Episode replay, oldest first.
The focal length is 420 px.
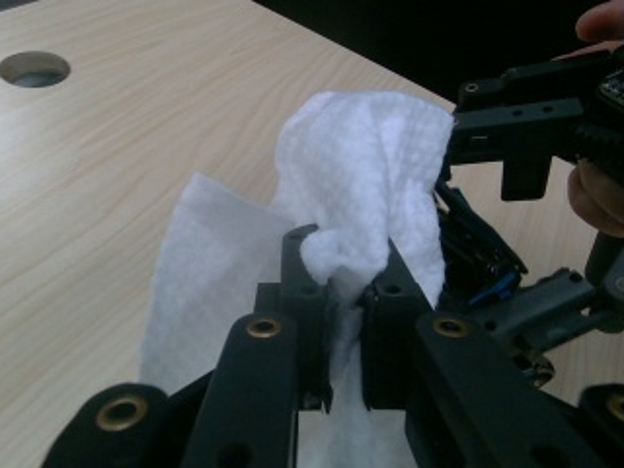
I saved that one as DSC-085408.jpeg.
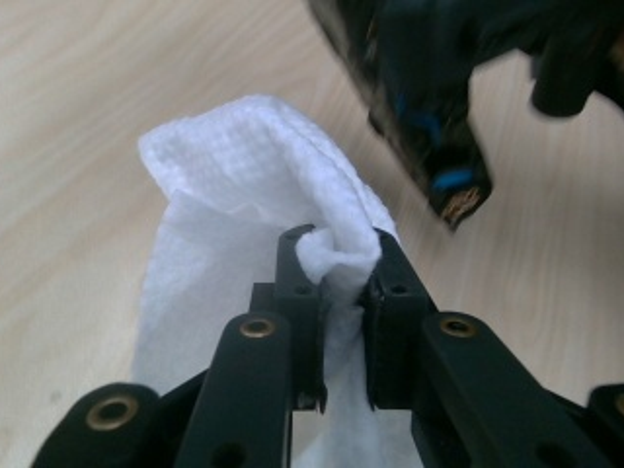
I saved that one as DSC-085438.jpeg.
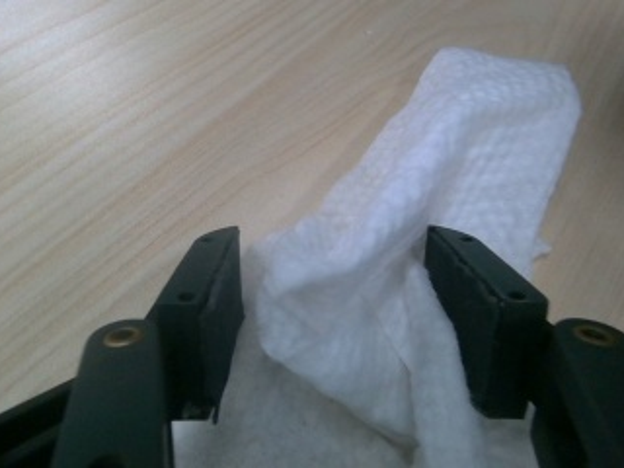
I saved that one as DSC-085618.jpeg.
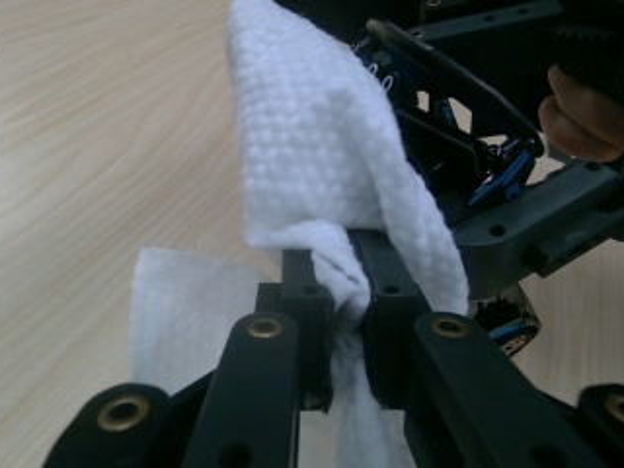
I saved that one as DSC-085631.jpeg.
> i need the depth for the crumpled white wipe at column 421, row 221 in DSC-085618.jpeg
Depth: 105 mm.
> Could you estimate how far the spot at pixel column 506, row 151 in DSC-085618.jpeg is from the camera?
I'd estimate 123 mm.
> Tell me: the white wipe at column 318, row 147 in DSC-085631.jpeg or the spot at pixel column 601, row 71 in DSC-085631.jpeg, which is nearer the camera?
That's the white wipe at column 318, row 147 in DSC-085631.jpeg.
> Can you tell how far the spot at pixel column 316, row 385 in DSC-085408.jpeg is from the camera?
It's roughly 83 mm from the lens.
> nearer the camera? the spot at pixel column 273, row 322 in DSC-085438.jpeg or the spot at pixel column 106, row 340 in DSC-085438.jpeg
Looks like the spot at pixel column 273, row 322 in DSC-085438.jpeg.
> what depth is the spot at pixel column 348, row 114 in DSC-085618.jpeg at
It's about 145 mm away.
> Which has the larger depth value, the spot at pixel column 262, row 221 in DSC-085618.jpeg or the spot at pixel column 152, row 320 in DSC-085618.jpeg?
The spot at pixel column 262, row 221 in DSC-085618.jpeg is further.
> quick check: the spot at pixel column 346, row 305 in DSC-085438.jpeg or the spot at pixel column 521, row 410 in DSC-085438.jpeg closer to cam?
The spot at pixel column 521, row 410 in DSC-085438.jpeg is closest.
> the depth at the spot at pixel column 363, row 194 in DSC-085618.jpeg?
I'd estimate 108 mm.
